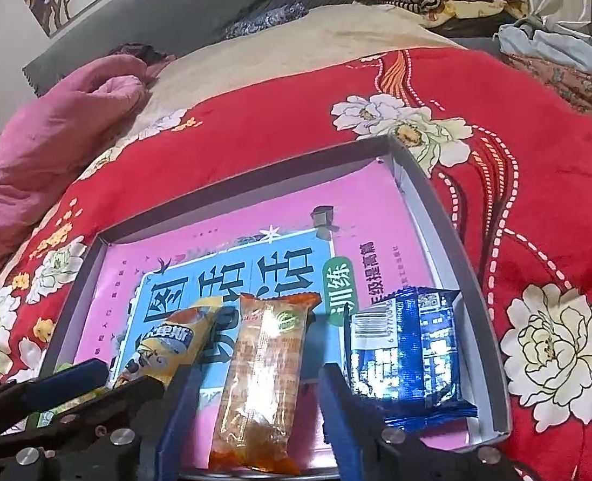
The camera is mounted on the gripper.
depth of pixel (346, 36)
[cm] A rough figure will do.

73 centimetres.

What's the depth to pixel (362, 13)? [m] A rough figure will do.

0.97 metres.

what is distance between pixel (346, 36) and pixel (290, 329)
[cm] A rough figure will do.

82 centimetres.

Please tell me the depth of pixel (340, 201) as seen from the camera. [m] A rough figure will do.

0.25 metres.

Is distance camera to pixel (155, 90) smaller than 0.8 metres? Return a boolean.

False

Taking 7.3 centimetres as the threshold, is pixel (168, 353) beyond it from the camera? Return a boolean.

True

